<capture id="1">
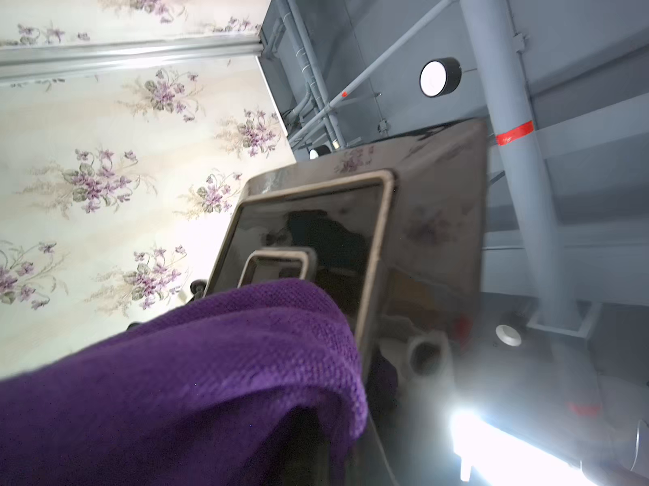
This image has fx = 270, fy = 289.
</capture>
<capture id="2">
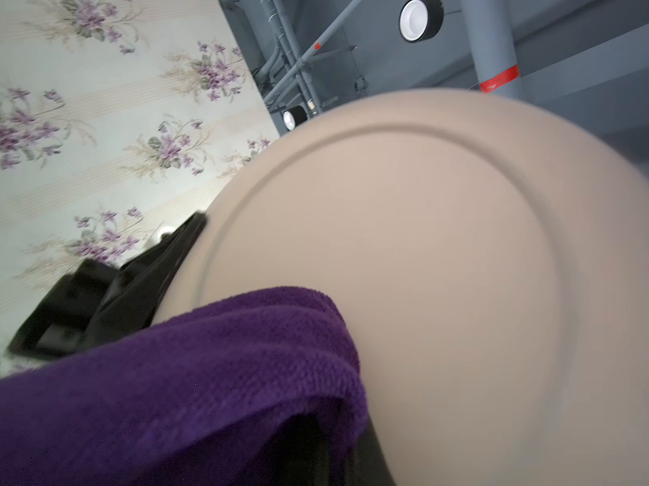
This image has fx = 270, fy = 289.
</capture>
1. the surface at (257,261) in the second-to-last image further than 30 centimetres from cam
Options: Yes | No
No
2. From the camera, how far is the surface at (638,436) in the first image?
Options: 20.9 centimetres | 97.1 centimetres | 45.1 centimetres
45.1 centimetres
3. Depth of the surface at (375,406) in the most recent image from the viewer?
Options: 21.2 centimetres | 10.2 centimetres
10.2 centimetres
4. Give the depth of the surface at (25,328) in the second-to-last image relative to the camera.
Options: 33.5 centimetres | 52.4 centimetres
52.4 centimetres
